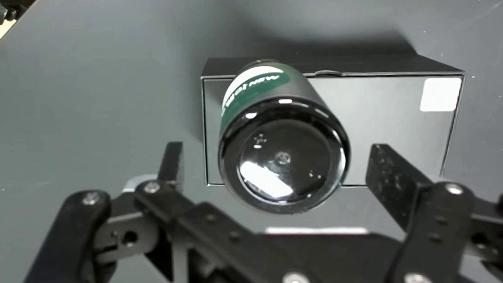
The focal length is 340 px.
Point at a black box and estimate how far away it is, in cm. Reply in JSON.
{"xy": [391, 94], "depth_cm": 26.5}
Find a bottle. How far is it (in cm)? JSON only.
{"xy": [283, 145], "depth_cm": 15.9}
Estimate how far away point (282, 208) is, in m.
0.170
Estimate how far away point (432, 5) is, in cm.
31.1
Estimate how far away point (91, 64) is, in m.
0.353
